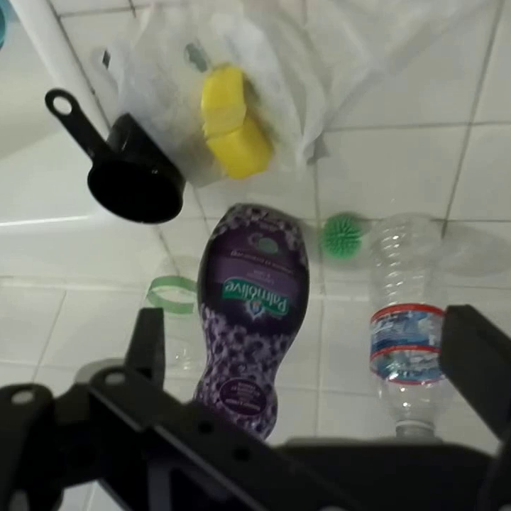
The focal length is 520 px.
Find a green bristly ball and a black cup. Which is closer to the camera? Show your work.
Green bristly ball: at (341, 235), depth ≈ 46.3 cm
Black cup: at (135, 191), depth ≈ 41.8 cm
Compare the depths: 41.8 < 46.3
Closer: black cup
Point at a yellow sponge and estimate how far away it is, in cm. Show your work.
Position in the image: (239, 124)
Edge pixels: (209, 71), (252, 174)
Span in the image = sqrt((252 - 209)^2 + (174 - 71)^2) = 112 px
Physical span ≈ 8.3 cm
Distance from the camera = focal length * physical span / span in the image = 520 * 8.3 / 112 = 38.5 cm
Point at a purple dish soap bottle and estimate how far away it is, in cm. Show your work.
Position in the image: (255, 284)
Edge pixels: (197, 304), (298, 332)
Span in the image = sqrt((298 - 197)^2 + (332 - 304)^2) = 105 px
Physical span ≈ 8.9 cm
Distance from the camera = focal length * physical span / span in the image = 520 * 8.9 / 105 = 44.1 cm
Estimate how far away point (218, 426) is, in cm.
9.1
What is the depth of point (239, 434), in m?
0.089
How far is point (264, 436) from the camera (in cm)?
39.0
